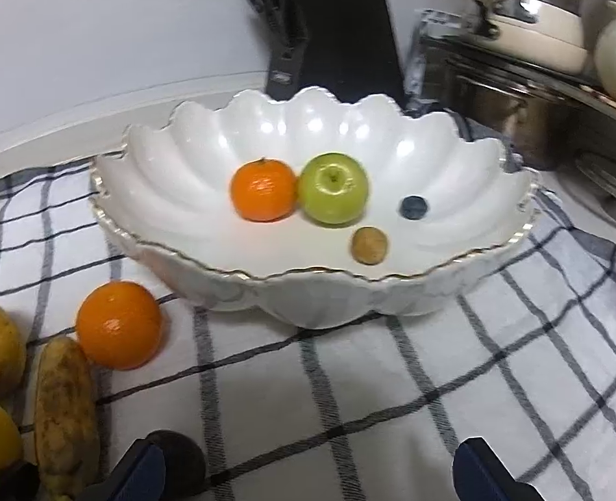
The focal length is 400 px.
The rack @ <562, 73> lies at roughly thirty-nine centimetres from the camera.
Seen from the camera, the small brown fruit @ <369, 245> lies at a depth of twenty-four centimetres.
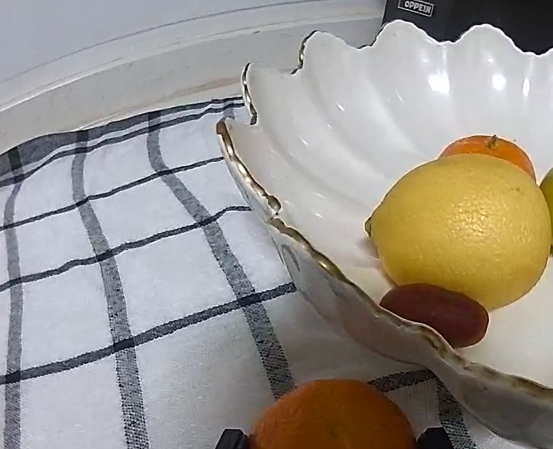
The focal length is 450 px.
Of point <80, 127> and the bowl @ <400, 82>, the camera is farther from point <80, 127>.
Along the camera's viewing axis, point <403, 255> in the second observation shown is fourteen centimetres out.
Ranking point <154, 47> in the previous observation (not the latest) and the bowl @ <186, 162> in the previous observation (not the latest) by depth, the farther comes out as point <154, 47> in the previous observation (not the latest).
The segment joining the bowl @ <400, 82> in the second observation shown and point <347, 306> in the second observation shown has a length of twenty centimetres.
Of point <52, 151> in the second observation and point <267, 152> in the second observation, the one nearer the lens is point <267, 152> in the second observation.
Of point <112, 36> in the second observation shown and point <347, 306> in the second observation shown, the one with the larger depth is point <112, 36> in the second observation shown.
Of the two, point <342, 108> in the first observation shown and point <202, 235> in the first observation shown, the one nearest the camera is point <202, 235> in the first observation shown.
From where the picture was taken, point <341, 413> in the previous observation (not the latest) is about seventeen centimetres away.
